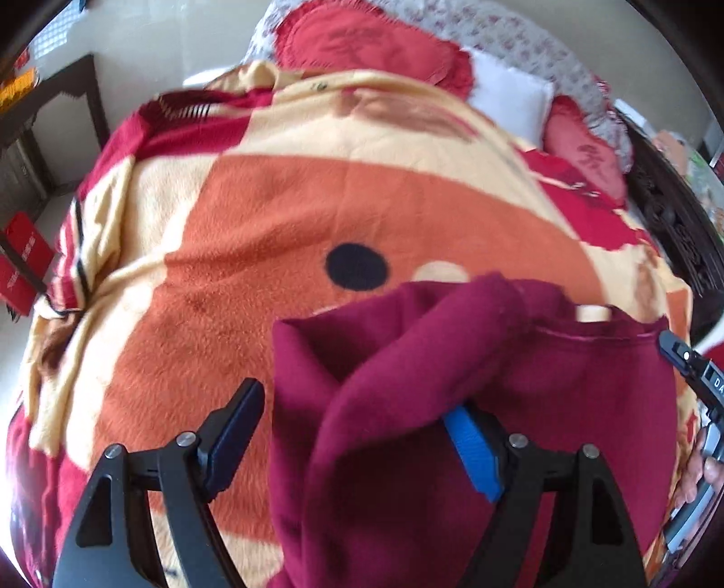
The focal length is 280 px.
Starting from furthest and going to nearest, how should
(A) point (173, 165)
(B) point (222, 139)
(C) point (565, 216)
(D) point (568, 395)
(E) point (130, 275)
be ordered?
(C) point (565, 216) > (B) point (222, 139) > (A) point (173, 165) > (E) point (130, 275) > (D) point (568, 395)

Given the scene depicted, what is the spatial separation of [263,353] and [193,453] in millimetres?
75

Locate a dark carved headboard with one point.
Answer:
(679, 226)

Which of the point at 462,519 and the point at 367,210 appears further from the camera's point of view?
the point at 367,210

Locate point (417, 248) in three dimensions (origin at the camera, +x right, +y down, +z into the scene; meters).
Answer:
(0.040, -0.036, 0.156)

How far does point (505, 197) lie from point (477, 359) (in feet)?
0.541

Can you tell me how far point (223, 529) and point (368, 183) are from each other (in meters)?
0.220

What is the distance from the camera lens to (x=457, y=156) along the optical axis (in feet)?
0.630

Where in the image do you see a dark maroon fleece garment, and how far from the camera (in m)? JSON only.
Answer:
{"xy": [453, 385], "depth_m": 0.089}

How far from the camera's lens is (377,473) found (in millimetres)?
98

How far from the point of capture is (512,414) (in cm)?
11.4

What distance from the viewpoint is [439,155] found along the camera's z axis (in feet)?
0.617

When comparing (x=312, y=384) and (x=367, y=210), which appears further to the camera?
(x=367, y=210)

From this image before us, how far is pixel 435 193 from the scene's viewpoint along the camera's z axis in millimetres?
171

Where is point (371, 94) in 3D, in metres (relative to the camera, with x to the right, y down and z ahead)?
(0.023, -0.224, 0.225)

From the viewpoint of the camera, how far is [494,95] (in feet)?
1.355

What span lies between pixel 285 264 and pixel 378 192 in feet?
0.245

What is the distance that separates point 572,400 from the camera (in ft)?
0.372

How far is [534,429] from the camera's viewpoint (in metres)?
0.110
